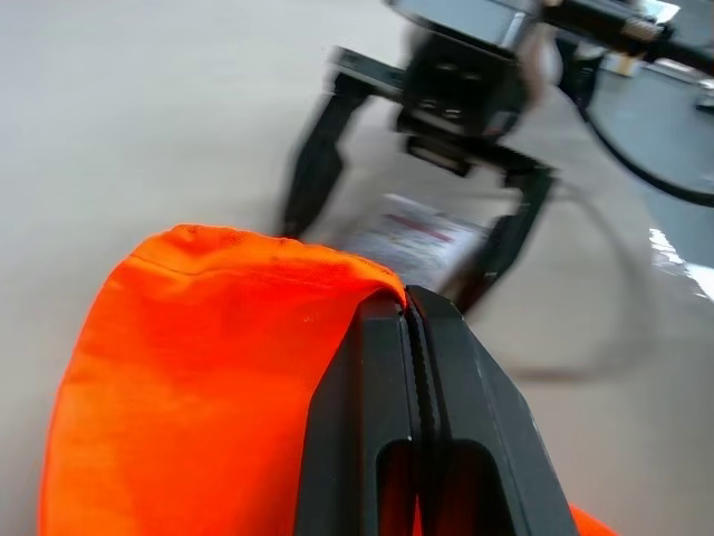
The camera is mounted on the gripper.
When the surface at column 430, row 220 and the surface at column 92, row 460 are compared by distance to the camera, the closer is the surface at column 92, row 460.
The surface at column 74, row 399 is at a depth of 12.3 centimeters.
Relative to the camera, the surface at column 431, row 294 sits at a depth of 8.7 centimeters.
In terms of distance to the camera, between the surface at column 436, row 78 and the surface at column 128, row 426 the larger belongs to the surface at column 436, row 78.
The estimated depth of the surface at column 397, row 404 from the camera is 6.1 centimeters.
